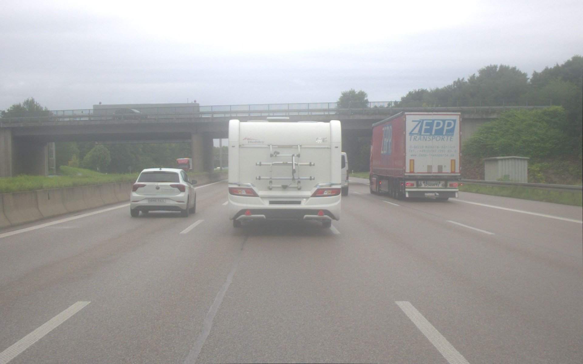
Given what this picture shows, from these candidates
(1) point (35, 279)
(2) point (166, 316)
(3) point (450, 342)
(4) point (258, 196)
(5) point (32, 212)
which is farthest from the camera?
(5) point (32, 212)

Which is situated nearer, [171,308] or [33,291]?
[171,308]

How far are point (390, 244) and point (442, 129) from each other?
977 inches

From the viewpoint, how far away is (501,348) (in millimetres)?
8834

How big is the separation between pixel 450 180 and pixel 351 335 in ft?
119

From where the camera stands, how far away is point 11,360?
26.5 ft

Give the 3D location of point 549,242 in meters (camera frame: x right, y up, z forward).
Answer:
(5.33, -1.32, 21.33)

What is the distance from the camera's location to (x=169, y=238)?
2186 centimetres

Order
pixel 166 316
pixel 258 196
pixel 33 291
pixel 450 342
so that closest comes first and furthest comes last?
1. pixel 450 342
2. pixel 166 316
3. pixel 33 291
4. pixel 258 196

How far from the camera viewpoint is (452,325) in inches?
396

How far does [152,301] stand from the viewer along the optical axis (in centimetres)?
1161

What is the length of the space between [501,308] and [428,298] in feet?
3.33

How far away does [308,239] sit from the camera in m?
21.5

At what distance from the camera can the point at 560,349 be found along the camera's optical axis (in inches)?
342

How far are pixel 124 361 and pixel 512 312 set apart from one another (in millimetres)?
4558

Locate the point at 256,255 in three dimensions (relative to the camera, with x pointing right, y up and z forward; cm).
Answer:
(-56, -132, 1775)

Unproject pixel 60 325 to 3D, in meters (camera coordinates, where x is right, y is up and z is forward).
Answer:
(-2.17, -1.39, 9.87)

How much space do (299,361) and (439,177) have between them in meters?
37.2

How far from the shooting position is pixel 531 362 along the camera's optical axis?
820 cm

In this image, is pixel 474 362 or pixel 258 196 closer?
pixel 474 362

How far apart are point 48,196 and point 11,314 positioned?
18.8 m

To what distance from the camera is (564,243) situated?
69.5ft

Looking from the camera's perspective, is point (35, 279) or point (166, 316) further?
point (35, 279)
